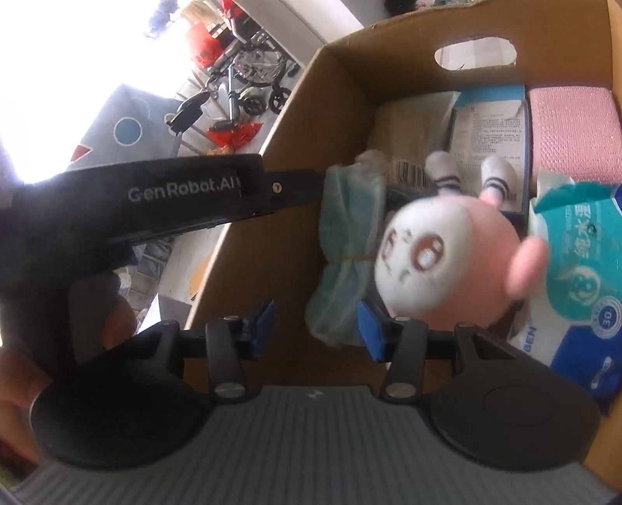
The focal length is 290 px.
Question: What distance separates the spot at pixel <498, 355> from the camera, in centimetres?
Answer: 6.8cm

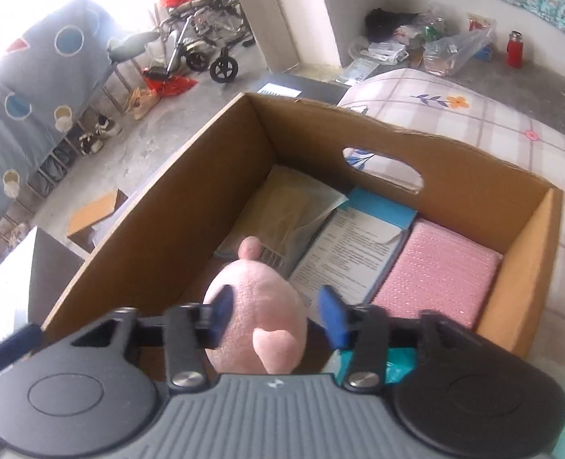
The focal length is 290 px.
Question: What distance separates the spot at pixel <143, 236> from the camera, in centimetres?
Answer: 24.2cm

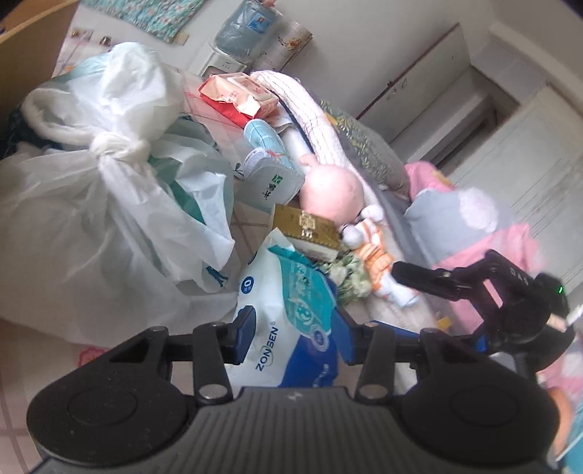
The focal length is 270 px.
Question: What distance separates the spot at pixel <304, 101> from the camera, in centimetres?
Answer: 49.4cm

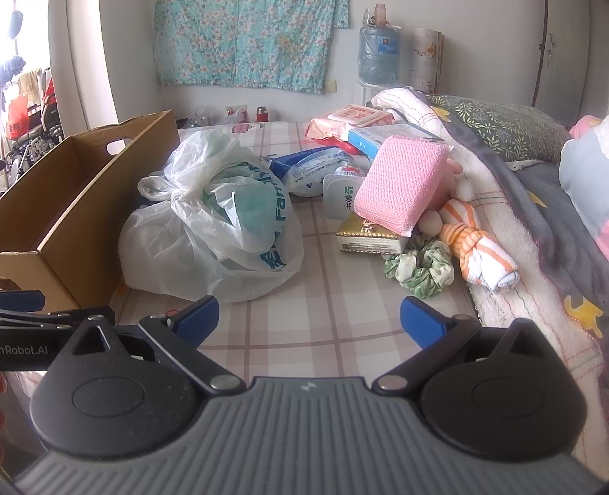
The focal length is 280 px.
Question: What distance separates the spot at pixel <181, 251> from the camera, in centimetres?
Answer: 25.0cm

